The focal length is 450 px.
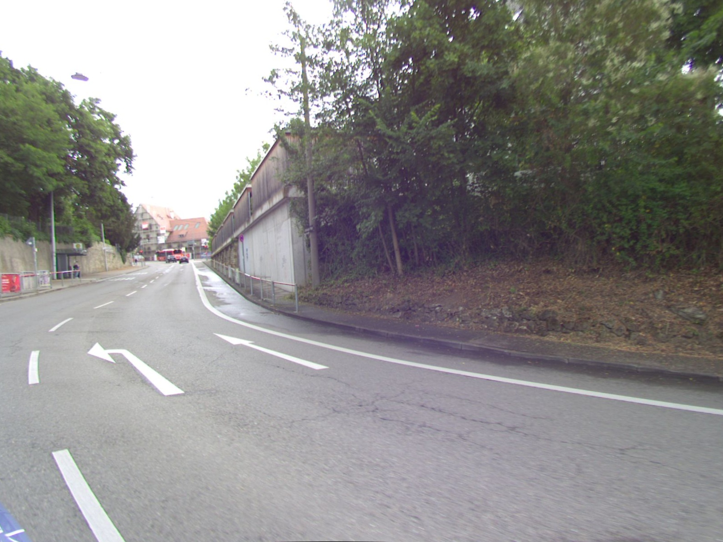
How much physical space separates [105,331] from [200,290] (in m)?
17.6

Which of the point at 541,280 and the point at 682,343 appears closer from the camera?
the point at 682,343

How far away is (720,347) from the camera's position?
8.07 m

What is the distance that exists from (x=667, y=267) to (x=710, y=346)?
230 centimetres

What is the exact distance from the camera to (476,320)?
35.0 ft

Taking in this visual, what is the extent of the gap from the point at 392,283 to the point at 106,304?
14702mm

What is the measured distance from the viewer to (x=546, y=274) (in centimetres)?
1118

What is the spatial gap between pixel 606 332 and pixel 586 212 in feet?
9.25

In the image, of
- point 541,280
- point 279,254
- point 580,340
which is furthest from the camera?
point 279,254

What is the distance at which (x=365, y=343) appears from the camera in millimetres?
10544

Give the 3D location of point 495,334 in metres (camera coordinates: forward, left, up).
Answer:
(10.16, -2.96, -1.37)

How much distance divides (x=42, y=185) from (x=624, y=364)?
121ft

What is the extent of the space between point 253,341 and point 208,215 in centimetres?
5956

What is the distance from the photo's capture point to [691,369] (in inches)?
288

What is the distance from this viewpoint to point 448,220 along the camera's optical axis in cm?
1354

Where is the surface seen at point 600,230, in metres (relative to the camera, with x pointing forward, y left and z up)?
(10.23, -5.23, 0.88)

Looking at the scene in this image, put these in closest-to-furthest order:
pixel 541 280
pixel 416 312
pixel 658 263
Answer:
1. pixel 658 263
2. pixel 541 280
3. pixel 416 312

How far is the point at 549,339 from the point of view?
31.3 feet

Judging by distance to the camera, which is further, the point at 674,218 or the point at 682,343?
the point at 674,218

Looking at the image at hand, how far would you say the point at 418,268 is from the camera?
571 inches

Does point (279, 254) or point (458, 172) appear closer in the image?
point (458, 172)

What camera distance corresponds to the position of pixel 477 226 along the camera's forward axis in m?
13.2

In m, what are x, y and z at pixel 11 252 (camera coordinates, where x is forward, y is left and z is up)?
(31.39, 25.44, 1.30)
